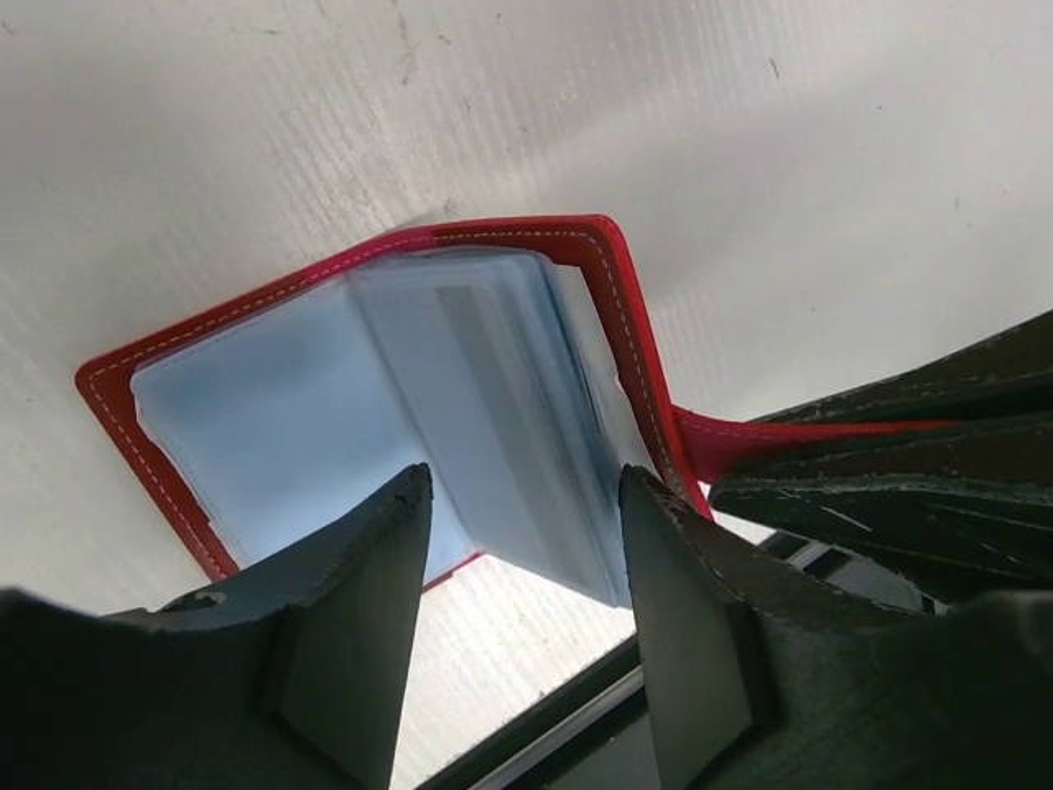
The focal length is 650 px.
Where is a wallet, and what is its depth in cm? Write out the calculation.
Pixel: (481, 349)
Edges: (78, 376), (938, 431)
Size in pixels = sqrt((938 - 78)^2 + (431 - 376)^2) = 862 px
Physical size: about 17.9 cm
Depth = focal length * physical size / size in pixels = 650 * 17.9 / 862 = 13.5 cm
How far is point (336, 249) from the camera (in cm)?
16.5
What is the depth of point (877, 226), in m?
0.238
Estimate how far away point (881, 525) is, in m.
0.119
